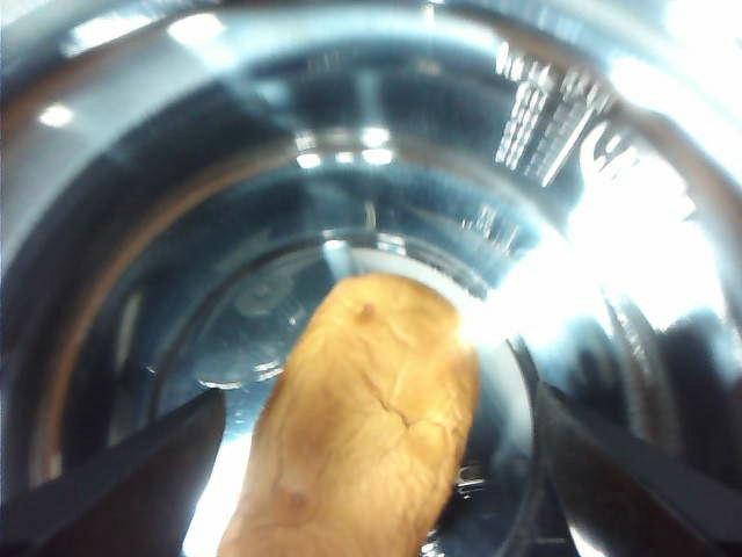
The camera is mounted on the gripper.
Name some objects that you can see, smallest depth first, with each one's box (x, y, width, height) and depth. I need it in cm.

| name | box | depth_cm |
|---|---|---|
| brown potato | [219, 274, 260, 283] | 11.5 |
| shiny metal bowl | [1, 0, 741, 557] | 16.7 |

